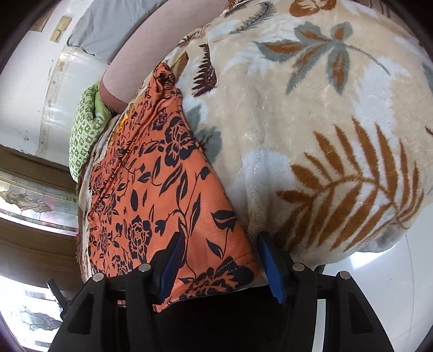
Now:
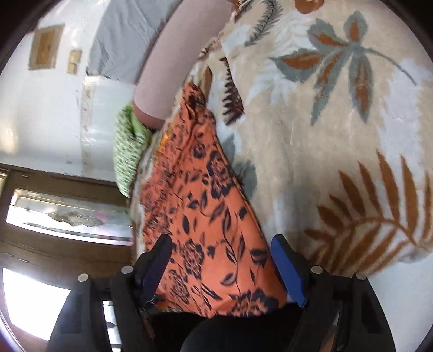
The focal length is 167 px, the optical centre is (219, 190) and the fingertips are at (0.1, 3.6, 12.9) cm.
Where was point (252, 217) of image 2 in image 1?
[215, 177]
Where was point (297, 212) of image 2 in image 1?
[269, 171]
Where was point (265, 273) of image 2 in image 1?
[235, 237]
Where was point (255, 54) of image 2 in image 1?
[239, 38]
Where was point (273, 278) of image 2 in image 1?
[245, 243]
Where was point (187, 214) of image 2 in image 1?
[137, 188]
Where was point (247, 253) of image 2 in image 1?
[204, 219]
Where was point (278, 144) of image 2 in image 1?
[251, 104]
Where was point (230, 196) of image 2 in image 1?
[190, 159]
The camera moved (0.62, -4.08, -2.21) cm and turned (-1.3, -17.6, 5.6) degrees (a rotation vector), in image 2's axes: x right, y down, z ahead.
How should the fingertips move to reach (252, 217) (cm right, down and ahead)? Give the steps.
In image 1: (215, 177)
Lens distortion: small
With the camera's turn undone = (215, 177) rotated by (1.3, 17.6, -5.6) degrees = (266, 170)
Shift in y = 170 - 217 = -47 px
Pixels from centre = 170 - 190 = -20 px
Depth = (focal length × move down - pixels from centre × move ahead) / shift = (167 × (-4.08) - (-20) × (-2.21)) / (-47) = (-681.36 - 44.2) / (-47) = -725.56 / (-47) = 15.4 cm
Right of the camera = (x - centre x) × depth / focal length = (252 - 219) × 15.4 / 167 = 3.0 cm
Down from the camera = (y - centre y) × depth / focal length = (217 - 190) × 15.4 / 167 = 2.5 cm
From the fingertips = (right, down, depth) - fingertips = (3.0, 2.5, 15.4) - (0.1, 3.6, 12.9) = (2.9, -1.1, 2.5) cm
Between the fingers? no
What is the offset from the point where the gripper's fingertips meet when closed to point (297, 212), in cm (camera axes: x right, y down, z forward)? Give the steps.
In image 1: (269, 171)
Lens distortion: small
With the camera's turn undone = (269, 171) rotated by (1.3, 17.6, -5.6) degrees = (330, 155)
Shift in y = 155 - 212 = -57 px
Pixels from centre = 155 - 190 = -35 px
Depth = (focal length × move down - pixels from centre × move ahead) / shift = (167 × (-4.08) - (-35) × (-2.21)) / (-57) = (-681.36 - 77.35) / (-57) = -758.71 / (-57) = 13.3 cm
Right of the camera ≈ 6.8 cm
Down from the camera ≈ 1.9 cm
From the fingertips = (right, down, depth) - fingertips = (6.8, 1.9, 13.3) - (0.1, 3.6, 12.9) = (6.7, -1.7, 0.4) cm
Between the fingers? no
